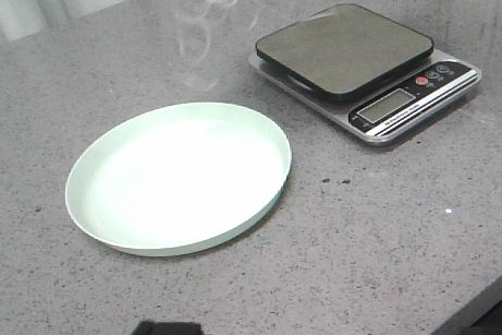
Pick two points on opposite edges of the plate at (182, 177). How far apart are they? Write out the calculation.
Real size: about 17.9 cm
Edges: (68, 207), (289, 152)
Size in the image = sqrt((289 - 68)^2 + (207 - 152)^2) = 228 px
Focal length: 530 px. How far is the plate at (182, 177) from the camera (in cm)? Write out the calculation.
Distance = focal length * real size / size in the image = 530 * 17.9 / 228 = 41.6 cm
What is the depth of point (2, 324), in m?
0.370
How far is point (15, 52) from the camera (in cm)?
64.8
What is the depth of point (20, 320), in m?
0.371
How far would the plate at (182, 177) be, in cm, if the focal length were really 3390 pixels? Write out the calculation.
Distance = focal length * real size / size in the image = 3390 * 17.9 / 228 = 266.1 cm
